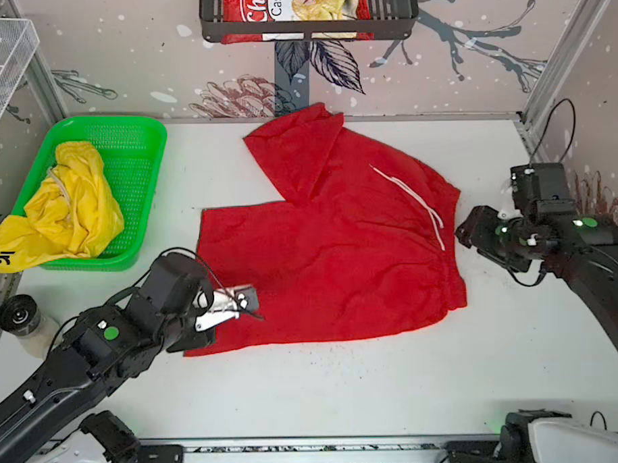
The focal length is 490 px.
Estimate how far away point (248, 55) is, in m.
1.143
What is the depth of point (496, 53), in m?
1.140
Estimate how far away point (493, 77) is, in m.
1.196
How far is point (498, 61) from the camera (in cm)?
115.4
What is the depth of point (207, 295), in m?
0.603
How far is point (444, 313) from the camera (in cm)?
88.9
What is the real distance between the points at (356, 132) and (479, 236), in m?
0.507
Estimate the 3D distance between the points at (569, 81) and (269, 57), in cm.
69.7
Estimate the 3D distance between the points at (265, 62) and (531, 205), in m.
0.696
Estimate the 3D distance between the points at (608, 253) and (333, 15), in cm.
57.4
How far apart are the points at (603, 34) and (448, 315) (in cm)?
66.4
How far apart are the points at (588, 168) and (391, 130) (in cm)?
42.7
